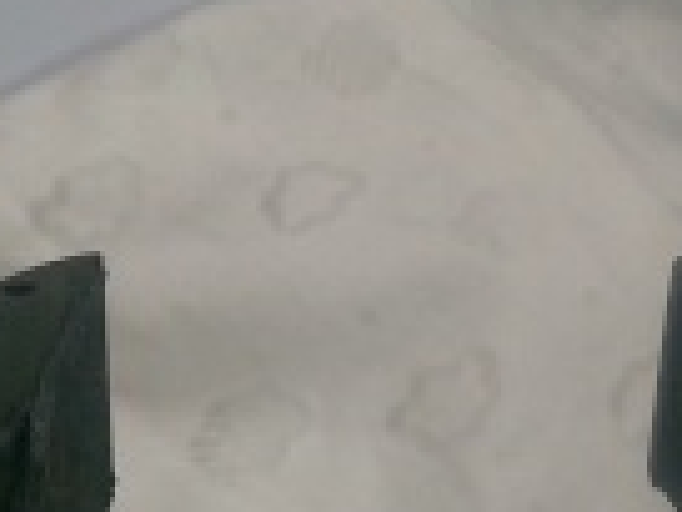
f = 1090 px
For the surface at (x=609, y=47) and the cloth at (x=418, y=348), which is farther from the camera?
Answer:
the surface at (x=609, y=47)
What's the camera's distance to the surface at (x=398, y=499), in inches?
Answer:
about 7.1 in
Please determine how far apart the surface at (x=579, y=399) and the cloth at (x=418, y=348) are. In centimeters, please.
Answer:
about 3.3 cm
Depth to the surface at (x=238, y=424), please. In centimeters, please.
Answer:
about 17.8 cm
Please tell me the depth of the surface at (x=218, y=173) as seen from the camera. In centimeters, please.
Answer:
about 18.6 cm
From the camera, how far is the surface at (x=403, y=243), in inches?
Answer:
about 7.5 in
